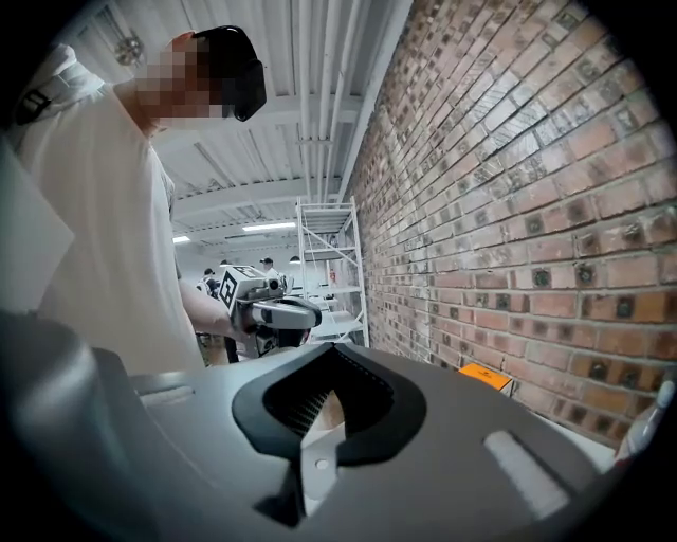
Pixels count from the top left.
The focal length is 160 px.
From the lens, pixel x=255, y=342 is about 9.3 inches away.
